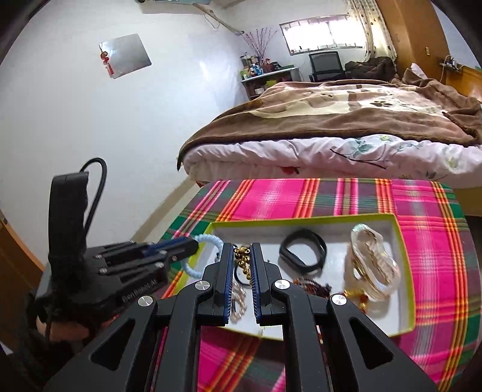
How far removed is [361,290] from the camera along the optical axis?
0.501 ft

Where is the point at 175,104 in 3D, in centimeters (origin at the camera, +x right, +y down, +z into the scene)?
(-58.3, -89.0, 144.5)

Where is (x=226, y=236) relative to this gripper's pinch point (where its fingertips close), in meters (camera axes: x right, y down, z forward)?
(-0.023, 0.019, 0.172)

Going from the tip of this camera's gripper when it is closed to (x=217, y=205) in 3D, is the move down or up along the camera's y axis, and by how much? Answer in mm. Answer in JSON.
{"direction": "up", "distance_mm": 30}

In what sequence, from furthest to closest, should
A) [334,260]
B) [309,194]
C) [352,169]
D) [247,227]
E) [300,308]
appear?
[352,169], [309,194], [247,227], [334,260], [300,308]

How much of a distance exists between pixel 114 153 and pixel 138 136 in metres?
0.240

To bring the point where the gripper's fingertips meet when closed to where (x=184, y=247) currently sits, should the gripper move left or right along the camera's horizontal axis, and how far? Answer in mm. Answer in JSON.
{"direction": "left", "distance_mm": 60}

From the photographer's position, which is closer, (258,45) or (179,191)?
(179,191)

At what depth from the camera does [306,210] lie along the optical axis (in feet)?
0.960

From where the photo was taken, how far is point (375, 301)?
142 mm

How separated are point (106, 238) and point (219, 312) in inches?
54.57

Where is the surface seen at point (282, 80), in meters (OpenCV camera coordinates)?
(0.586, -1.660, 2.078)

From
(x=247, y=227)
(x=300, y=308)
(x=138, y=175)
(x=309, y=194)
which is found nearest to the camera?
(x=300, y=308)

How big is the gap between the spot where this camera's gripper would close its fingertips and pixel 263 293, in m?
0.054

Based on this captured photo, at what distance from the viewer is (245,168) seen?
2.373ft

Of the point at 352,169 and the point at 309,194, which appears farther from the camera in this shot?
the point at 352,169

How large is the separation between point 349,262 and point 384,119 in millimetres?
746

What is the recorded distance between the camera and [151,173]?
134.9 centimetres

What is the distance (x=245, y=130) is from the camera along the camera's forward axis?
2.588 ft

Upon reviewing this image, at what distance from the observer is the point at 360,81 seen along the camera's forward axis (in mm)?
1169

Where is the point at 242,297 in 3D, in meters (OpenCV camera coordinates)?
(0.003, 0.118, 0.211)

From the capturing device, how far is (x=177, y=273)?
28.0 centimetres

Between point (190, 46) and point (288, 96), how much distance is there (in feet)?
4.487

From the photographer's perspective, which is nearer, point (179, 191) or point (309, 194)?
point (309, 194)

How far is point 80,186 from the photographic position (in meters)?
0.088

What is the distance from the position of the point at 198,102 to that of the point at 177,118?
0.344 meters

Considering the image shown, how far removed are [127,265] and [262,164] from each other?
23.79 inches
